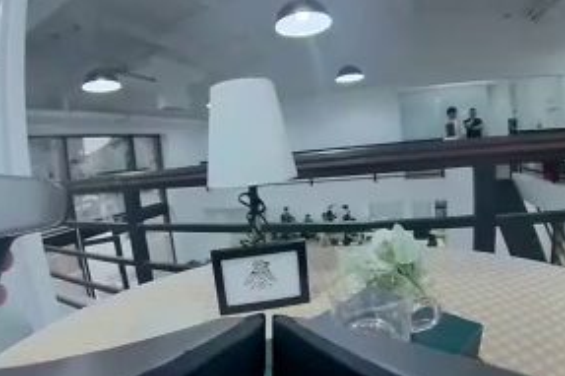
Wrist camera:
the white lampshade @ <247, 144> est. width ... 12.6 centimeters
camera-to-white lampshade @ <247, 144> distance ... 45.8 centimeters
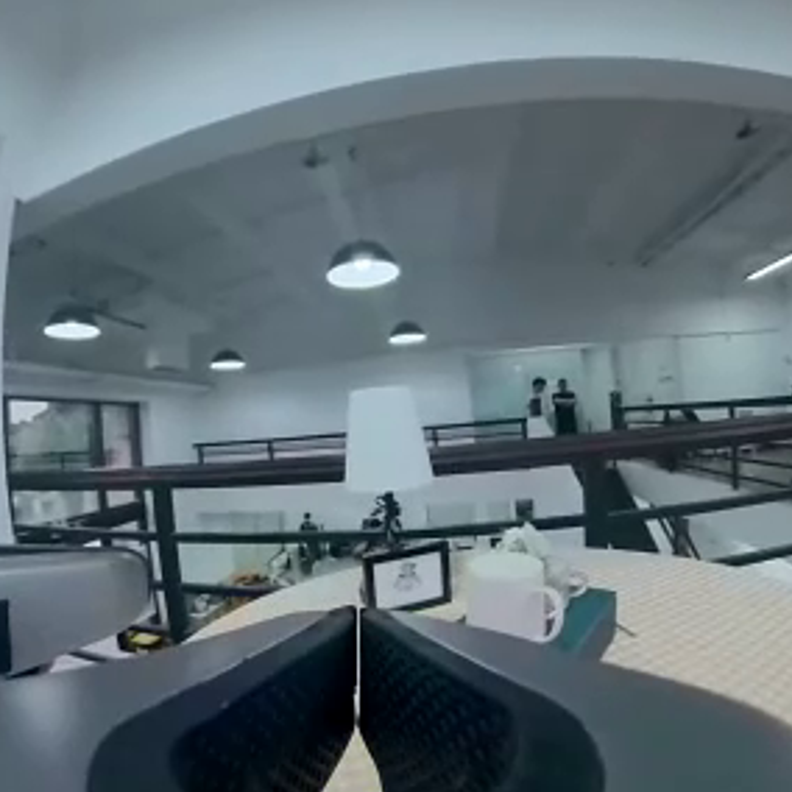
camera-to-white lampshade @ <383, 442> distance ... 67.5 centimeters
